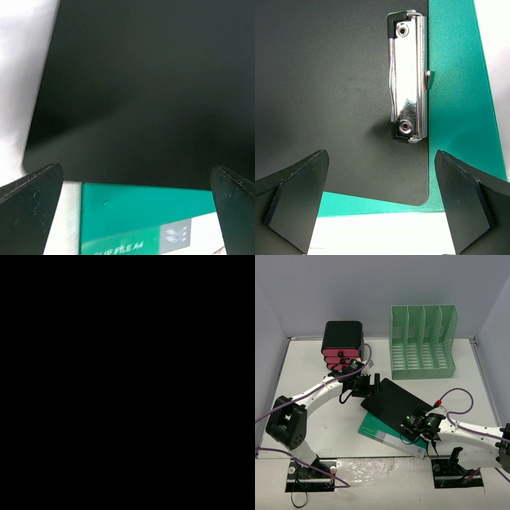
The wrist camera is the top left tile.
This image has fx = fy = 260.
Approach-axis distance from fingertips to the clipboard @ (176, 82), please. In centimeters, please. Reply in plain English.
Looking down the gripper's axis, the fingertips are behind the clipboard @ (176, 82) by 10.9 centimeters.
